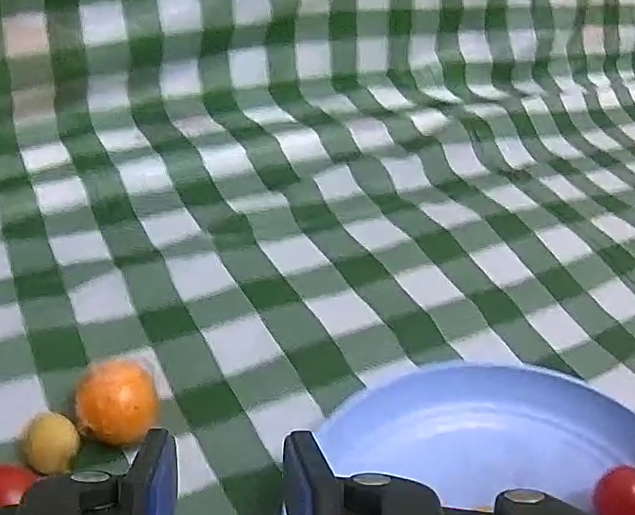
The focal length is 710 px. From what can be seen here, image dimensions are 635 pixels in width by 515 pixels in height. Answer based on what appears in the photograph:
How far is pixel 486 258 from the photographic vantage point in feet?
1.501

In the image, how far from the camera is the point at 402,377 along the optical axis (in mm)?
329

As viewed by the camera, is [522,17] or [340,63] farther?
[522,17]

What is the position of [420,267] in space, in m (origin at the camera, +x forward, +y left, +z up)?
(0.441, -0.065, -0.006)

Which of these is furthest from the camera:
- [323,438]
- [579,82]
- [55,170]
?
[579,82]

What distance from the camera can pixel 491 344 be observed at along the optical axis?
0.395 meters

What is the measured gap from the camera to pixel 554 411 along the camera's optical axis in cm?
33.4

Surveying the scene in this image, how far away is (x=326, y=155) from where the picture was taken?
0.532 metres

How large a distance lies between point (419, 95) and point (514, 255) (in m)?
0.241

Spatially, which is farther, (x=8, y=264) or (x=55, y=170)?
(x=55, y=170)

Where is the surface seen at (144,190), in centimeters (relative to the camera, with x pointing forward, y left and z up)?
(47.6, 11.9, 4.7)

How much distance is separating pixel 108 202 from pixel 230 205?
84 mm

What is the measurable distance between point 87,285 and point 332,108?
0.292 m

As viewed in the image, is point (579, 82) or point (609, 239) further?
point (579, 82)

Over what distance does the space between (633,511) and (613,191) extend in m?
0.350

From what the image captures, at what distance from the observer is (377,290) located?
0.418 meters

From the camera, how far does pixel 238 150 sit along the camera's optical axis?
0.522 m

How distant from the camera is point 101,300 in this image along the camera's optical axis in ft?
1.250

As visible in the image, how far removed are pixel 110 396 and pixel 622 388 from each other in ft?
0.922

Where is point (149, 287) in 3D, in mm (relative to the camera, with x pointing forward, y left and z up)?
(395, 96, -17)

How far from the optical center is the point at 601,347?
15.94 inches

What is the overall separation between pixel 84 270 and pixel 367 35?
0.364 m

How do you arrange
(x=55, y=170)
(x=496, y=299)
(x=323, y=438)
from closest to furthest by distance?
(x=323, y=438) < (x=496, y=299) < (x=55, y=170)
